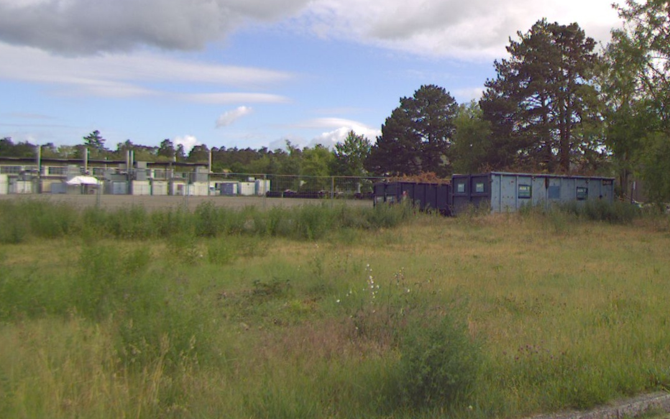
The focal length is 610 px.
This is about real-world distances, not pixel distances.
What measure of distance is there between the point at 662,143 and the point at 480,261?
42.6 feet

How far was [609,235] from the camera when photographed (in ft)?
50.8

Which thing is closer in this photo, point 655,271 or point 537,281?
point 537,281

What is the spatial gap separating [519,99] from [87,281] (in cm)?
5674

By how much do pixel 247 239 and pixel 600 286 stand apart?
7324mm

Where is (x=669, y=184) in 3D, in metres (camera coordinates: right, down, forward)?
(12.71, -0.86, 21.62)

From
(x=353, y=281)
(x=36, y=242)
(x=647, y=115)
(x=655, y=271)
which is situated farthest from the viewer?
(x=647, y=115)

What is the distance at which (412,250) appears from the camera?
43.7 ft

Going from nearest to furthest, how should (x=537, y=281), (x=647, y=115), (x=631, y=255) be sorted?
(x=537, y=281) → (x=631, y=255) → (x=647, y=115)

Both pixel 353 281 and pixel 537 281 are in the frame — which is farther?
pixel 537 281

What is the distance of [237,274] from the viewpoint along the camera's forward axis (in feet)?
32.6

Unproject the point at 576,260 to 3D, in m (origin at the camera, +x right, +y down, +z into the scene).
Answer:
(4.73, 0.99, 11.49)

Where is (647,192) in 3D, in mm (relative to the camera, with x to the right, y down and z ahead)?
(12480, -605, 22857)

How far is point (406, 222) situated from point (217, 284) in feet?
31.1

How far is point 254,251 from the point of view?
13265mm

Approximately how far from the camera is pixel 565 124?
6470 cm

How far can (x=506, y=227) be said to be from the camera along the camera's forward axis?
1719 cm

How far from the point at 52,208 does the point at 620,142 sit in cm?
1885

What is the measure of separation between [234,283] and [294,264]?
4.64ft

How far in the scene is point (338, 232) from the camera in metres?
14.4

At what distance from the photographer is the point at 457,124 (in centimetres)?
7553

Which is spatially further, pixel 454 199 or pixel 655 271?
pixel 454 199

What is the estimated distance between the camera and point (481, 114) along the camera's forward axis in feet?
206
